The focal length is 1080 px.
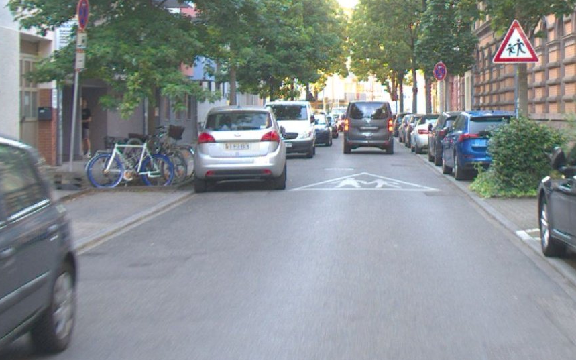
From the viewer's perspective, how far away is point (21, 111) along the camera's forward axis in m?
27.3

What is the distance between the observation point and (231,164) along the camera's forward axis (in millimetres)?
20869

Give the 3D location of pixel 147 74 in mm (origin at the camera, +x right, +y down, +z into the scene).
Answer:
(-2653, -1926, 20818)

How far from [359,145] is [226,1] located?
16.6 m

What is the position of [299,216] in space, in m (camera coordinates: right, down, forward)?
(0.17, 0.50, 16.12)

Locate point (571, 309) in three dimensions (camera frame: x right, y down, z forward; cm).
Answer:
(225, 98, 851)

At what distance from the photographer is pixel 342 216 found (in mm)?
15888

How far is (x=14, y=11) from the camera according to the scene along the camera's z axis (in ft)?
73.3

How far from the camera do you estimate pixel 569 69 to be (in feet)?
114

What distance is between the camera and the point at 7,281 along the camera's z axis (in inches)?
233

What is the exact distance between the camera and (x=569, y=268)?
34.5ft

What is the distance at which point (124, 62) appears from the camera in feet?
69.1

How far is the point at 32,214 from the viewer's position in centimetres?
664
